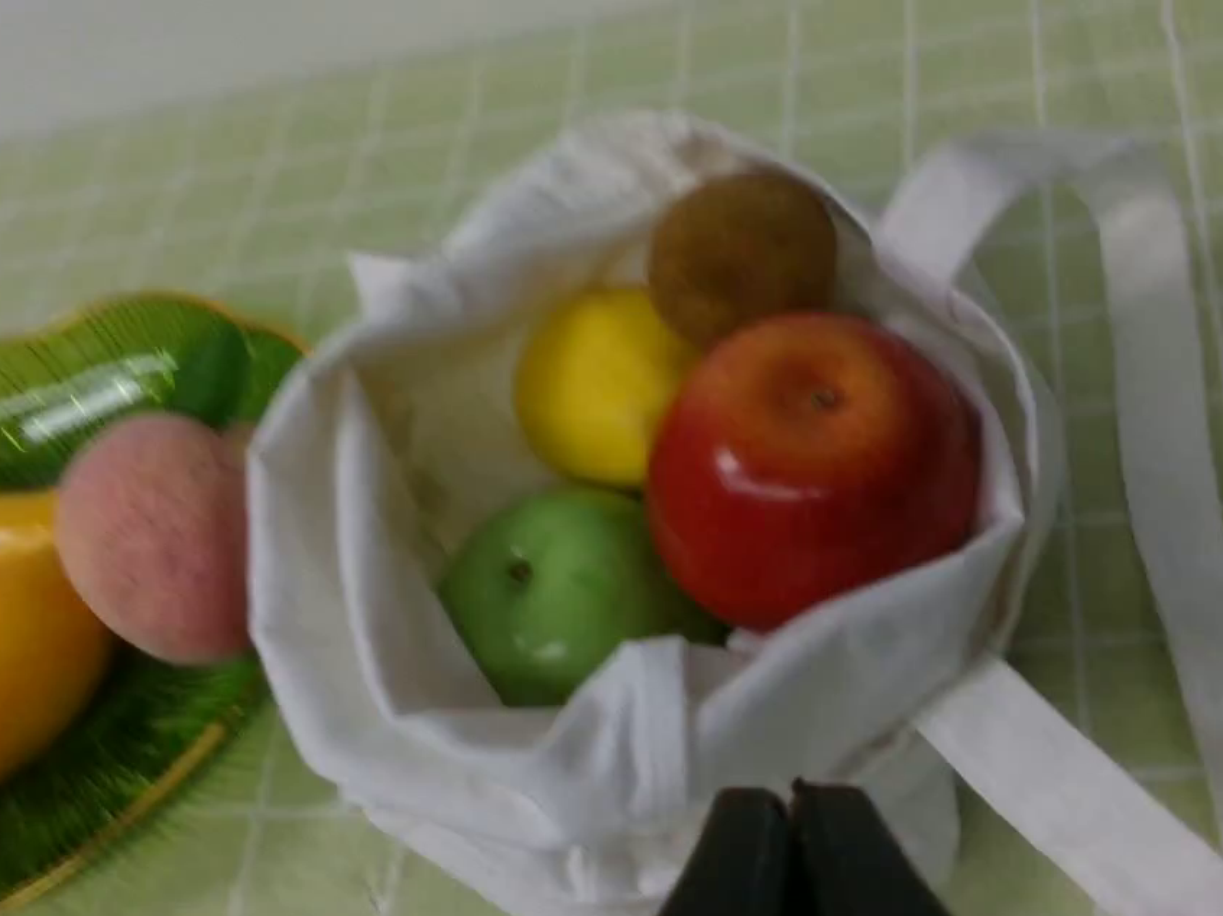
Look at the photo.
The red apple at x=817, y=442 is not as close as the green fruit at x=554, y=590 to which side edge of the photo, right or left?
left
After mirroring the image top-to-bottom, which would appear higher, the red apple at x=817, y=442 or the brown kiwi at x=740, y=250?
the red apple
Which way would a fan aimed from the red apple at x=817, y=442 at the green fruit at x=554, y=590 push the air, left or right as seen by the camera?
left
